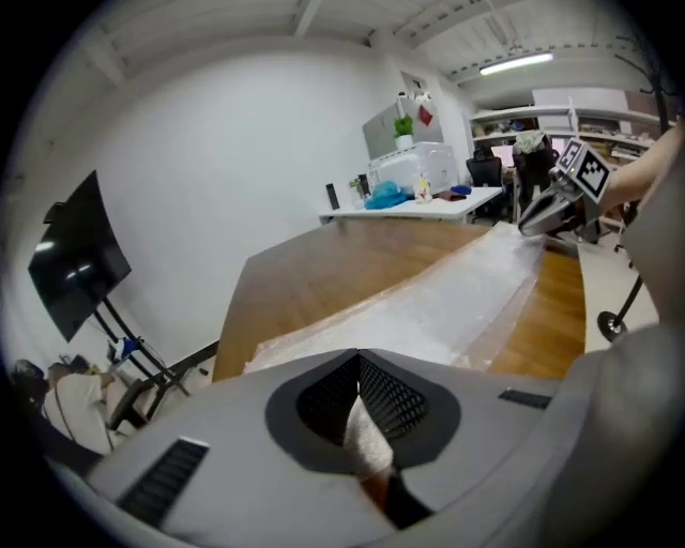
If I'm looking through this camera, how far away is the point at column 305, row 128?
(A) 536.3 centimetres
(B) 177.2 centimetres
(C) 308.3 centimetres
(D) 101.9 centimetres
D
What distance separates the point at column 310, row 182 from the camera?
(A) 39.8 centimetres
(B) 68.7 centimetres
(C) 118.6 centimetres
C
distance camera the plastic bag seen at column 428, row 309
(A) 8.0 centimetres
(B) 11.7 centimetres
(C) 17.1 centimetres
C
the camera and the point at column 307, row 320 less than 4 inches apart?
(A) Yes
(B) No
B
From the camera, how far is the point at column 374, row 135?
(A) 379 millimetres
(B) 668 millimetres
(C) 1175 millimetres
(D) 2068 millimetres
C
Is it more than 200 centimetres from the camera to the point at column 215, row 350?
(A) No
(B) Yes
A
